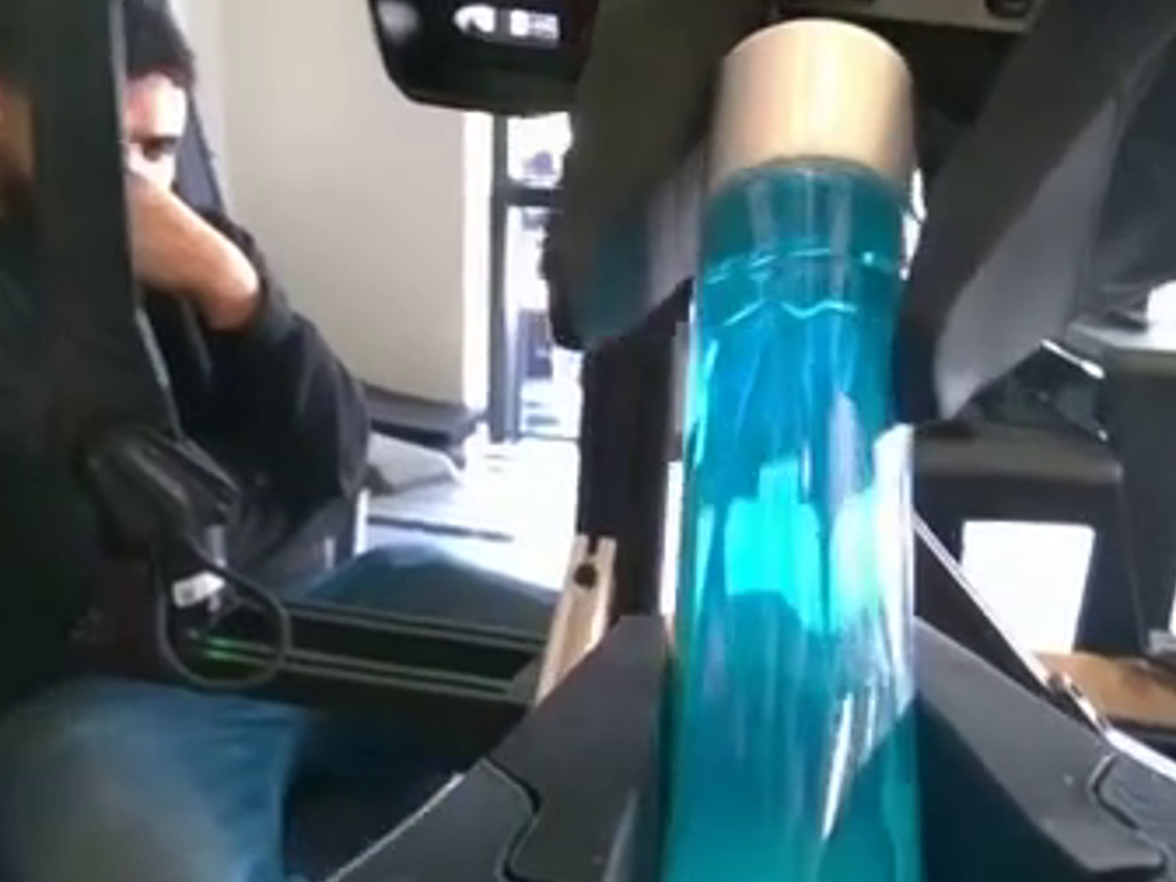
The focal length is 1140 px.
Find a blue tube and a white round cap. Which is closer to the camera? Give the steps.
Blue tube: pixel (792, 771), depth ≈ 8.0 cm
White round cap: pixel (813, 82), depth ≈ 10.9 cm
Compare the depths: 8.0 < 10.9
Closer to the camera: blue tube
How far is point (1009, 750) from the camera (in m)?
0.075
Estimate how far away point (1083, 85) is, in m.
0.099
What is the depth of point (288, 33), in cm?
316.2
